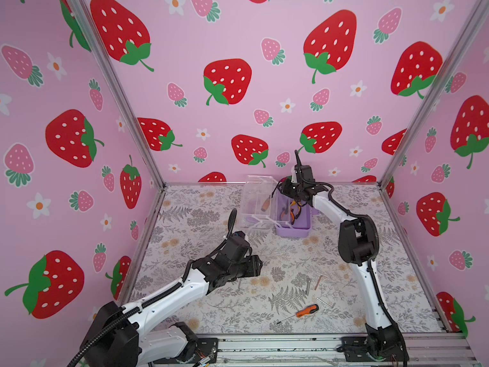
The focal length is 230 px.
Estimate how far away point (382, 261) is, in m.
0.960
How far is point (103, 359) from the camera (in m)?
0.418
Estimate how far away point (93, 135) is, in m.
0.776
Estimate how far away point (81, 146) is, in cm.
73.4
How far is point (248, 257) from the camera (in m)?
0.737
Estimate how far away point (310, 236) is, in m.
1.038
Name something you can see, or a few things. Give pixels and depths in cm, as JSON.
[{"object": "small orange handled screwdriver", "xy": [315, 307], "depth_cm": 82.5}, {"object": "silver hex key", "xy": [321, 300], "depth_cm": 85.7}, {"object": "red hex key", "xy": [316, 286], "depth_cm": 89.4}]
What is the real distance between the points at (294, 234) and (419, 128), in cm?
69.6
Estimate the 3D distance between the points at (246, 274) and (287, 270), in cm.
26.0
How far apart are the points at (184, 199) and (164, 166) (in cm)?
19.6
